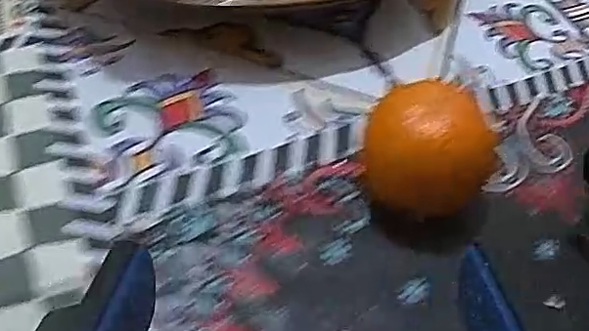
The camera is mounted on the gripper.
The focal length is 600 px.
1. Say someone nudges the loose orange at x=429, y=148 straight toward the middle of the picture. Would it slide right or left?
Left.
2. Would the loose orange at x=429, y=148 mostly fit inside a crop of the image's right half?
Yes.
